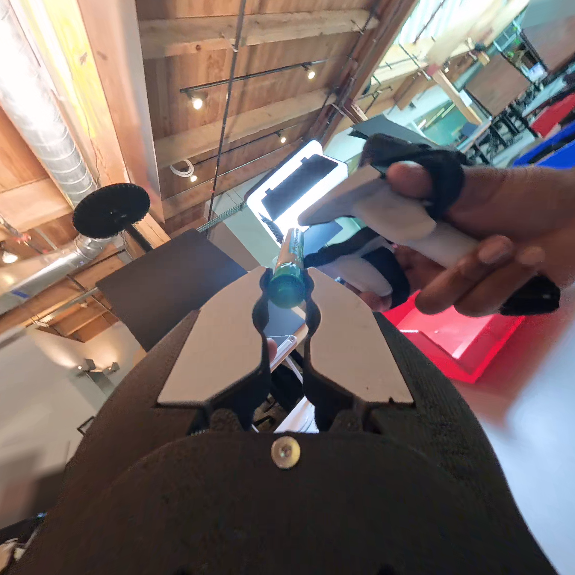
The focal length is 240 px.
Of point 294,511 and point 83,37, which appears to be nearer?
point 294,511

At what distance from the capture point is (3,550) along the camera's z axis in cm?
117.2

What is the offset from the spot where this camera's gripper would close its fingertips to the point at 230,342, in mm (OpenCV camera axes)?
(-19, 28, -64)

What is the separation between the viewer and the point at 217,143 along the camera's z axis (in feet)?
11.376

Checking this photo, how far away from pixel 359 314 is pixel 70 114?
2.664 m

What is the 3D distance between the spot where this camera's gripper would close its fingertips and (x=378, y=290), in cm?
7.8

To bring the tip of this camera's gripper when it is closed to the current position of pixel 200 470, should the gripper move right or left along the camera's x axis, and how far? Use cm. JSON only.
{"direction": "left", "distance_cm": 1.7}

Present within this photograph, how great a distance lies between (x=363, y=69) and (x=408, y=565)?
20.032 ft

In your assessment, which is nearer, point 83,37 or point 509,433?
point 509,433

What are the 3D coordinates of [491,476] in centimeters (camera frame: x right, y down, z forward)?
(4.3, 3.9, 5.0)

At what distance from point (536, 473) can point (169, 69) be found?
11.950 feet

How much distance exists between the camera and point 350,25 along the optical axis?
3415 mm

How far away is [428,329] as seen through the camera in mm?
484

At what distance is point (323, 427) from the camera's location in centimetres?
32.5

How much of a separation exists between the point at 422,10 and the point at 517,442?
667.5cm

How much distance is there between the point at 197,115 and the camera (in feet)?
10.644

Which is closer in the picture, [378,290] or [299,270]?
[299,270]

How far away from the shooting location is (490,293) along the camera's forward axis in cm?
14.4

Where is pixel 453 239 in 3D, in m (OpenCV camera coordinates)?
(0.105, -0.030, 0.153)

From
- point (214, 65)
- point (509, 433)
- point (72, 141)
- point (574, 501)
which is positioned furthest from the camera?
point (214, 65)

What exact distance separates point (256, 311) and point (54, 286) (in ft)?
17.081

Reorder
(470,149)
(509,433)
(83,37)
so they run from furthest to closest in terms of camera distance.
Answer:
(470,149) > (83,37) > (509,433)

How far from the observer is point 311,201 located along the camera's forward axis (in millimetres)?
633

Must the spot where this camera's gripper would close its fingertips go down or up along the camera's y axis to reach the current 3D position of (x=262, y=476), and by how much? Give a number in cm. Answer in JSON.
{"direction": "down", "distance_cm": 4.6}

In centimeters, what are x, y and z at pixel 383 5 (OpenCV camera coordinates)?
(149.0, -437.6, 374.4)

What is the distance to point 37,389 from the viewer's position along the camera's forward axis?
3418 mm

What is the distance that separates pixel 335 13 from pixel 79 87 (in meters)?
3.593
